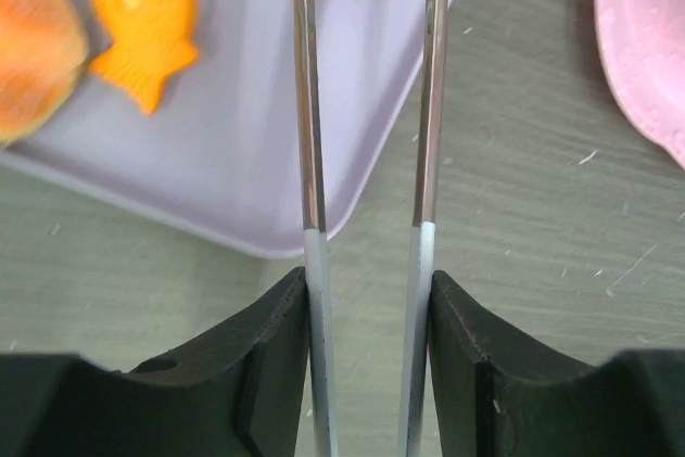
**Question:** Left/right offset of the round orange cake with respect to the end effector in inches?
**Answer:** Should be 4.5 inches left.

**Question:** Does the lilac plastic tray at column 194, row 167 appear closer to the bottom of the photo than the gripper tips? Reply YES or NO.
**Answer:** NO.

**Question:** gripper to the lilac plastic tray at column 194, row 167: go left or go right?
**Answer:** From what I can see, left.

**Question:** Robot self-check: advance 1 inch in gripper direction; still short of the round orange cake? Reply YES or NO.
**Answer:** YES.

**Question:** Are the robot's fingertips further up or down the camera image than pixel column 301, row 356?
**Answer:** The robot's fingertips are further up in the camera image.

